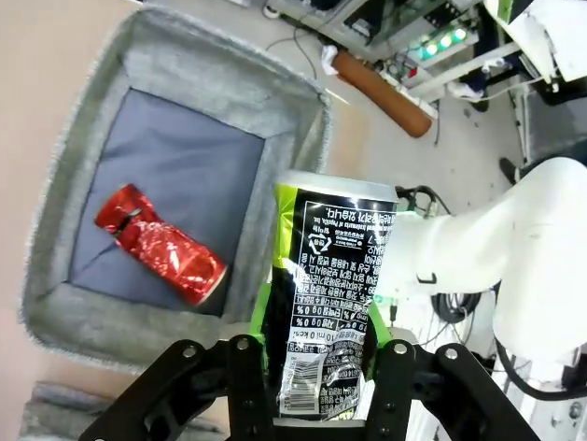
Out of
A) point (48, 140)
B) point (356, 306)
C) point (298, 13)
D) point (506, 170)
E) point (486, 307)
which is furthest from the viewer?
point (506, 170)

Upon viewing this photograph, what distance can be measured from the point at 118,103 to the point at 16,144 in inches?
5.31

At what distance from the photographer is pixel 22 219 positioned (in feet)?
0.917

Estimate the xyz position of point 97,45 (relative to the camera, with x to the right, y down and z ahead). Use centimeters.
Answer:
(-25.6, -23.2, 34.8)

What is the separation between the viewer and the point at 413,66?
4.925ft

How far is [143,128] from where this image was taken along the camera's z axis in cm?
35.3

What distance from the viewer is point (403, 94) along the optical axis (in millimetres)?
1604

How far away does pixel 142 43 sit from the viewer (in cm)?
28.4

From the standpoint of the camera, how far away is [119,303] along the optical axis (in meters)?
0.305

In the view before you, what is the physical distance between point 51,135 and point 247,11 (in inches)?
50.21

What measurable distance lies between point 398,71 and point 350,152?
134.6 cm

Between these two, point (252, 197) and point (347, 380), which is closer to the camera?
point (347, 380)

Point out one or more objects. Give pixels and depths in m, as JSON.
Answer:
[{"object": "can", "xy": [336, 266], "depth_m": 0.116}]

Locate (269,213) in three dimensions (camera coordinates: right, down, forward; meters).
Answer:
(-0.027, -0.008, 0.375)

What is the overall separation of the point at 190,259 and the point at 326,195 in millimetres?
250

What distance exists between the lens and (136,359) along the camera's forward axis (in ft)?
0.818

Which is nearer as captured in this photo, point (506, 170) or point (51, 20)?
point (51, 20)

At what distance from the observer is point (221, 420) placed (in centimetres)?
32.5
